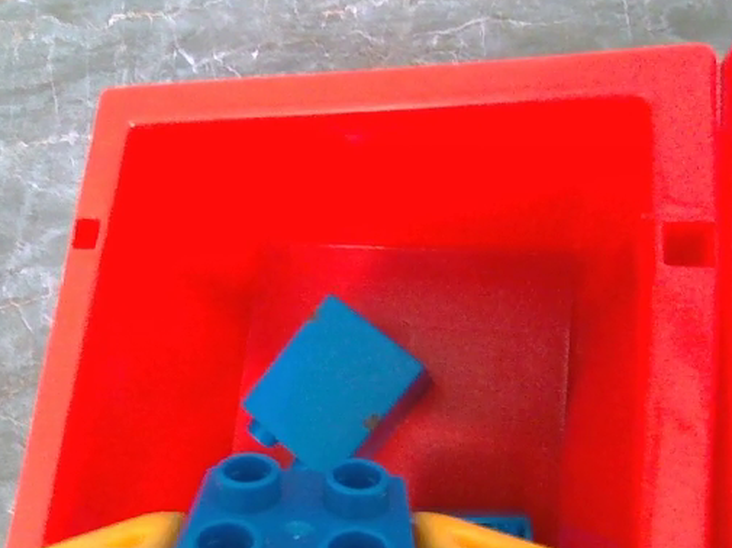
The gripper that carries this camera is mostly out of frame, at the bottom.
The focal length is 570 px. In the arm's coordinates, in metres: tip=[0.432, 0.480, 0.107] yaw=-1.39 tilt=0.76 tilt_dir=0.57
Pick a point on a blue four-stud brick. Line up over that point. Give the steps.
Blue four-stud brick: at (296, 542)
Going straight down, the gripper lands at: (301, 540)
Offset right in the image: about 0.004 m
Offset up in the image: about 0.002 m
Image right, in the arm's axes = (cos(yaw), sin(yaw)) = (cos(-1.39), sin(-1.39)) = (0.180, -0.984)
Image up, in the arm's axes = (-sin(yaw), cos(yaw)) = (0.984, 0.180)
Move = offset right * image right + offset up * image up = 0.004 * (0.180, -0.984) + 0.002 * (0.984, 0.180) = (0.003, -0.004) m
New position = tip + move = (0.432, 0.480) + (0.003, -0.004) = (0.435, 0.476) m
Distance to move = sqrt(0.003^2 + (-0.004)^2) = 0.005 m
Already lined up (within 0.02 m)? 0.005 < 0.02, so yes
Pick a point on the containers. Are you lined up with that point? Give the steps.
Containers: at (83, 347)
Going straight down, the gripper lands at: (301, 540)
Offset right in the image: about -0.048 m
Offset up in the image: about 0.036 m
Image right, in the arm's axes = (cos(yaw), sin(yaw)) = (cos(-1.39), sin(-1.39)) = (0.180, -0.984)
Image up, in the arm's axes = (-sin(yaw), cos(yaw)) = (0.984, 0.180)
Move = offset right * image right + offset up * image up = -0.048 * (0.180, -0.984) + 0.036 * (0.984, 0.180) = (0.027, 0.054) m
New position = tip + move = (0.432, 0.480) + (0.027, 0.054) = (0.459, 0.534) m
Distance to move = sqrt(0.027^2 + 0.054^2) = 0.060 m
Lined up (within 0.02 m)? 0.060 >= 0.02, so no
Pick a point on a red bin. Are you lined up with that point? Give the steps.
Red bin: at (177, 173)
Going straight down, the gripper lands at: (301, 540)
Offset right in the image: about -0.035 m
Offset up in the image: about 0.080 m
Image right, in the arm's axes = (cos(yaw), sin(yaw)) = (cos(-1.39), sin(-1.39)) = (0.180, -0.984)
Image up, in the arm's axes = (-sin(yaw), cos(yaw)) = (0.984, 0.180)
Move = offset right * image right + offset up * image up = -0.035 * (0.180, -0.984) + 0.080 * (0.984, 0.180) = (0.072, 0.049) m
New position = tip + move = (0.432, 0.480) + (0.072, 0.049) = (0.504, 0.529) m
Distance to move = sqrt(0.072^2 + 0.049^2) = 0.087 m
Lined up (within 0.02 m)? 0.087 >= 0.02, so no
